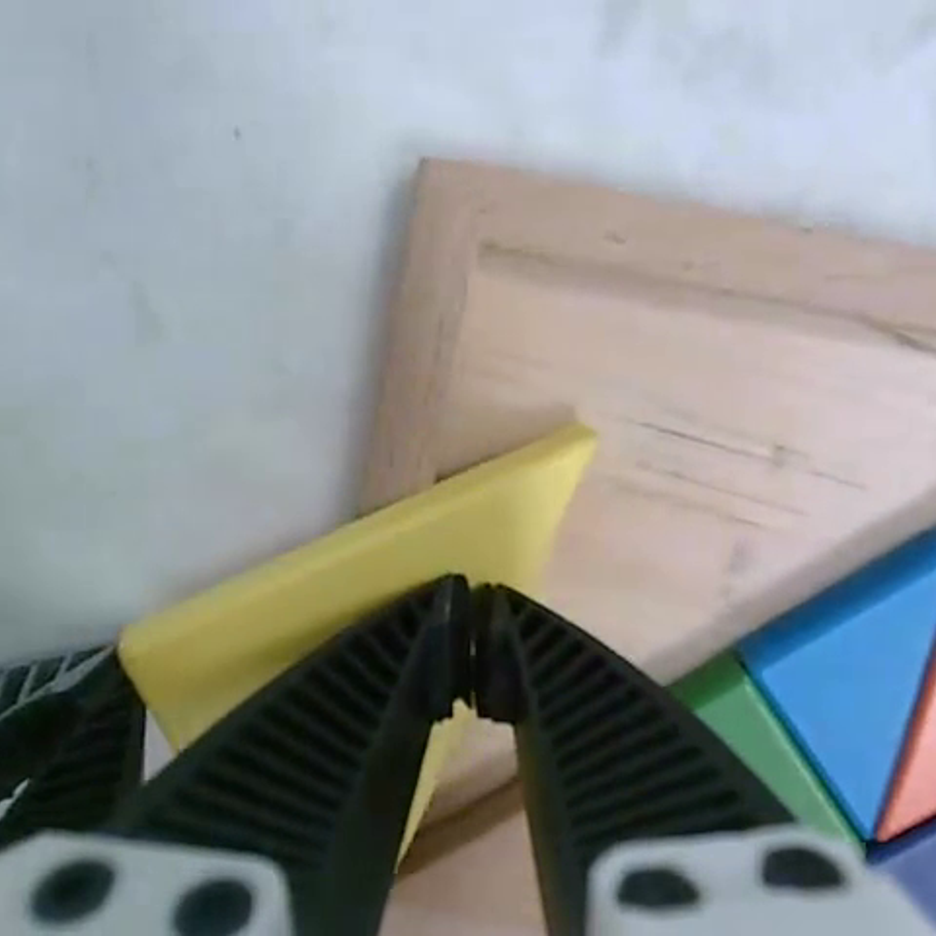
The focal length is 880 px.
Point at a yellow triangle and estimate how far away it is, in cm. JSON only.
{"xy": [355, 578], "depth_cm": 11.8}
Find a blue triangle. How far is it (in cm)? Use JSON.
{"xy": [853, 662], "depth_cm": 12.5}
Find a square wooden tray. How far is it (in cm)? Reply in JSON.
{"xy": [404, 350], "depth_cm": 11.8}
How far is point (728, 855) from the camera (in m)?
0.074
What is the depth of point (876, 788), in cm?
13.0
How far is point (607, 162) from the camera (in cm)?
11.6
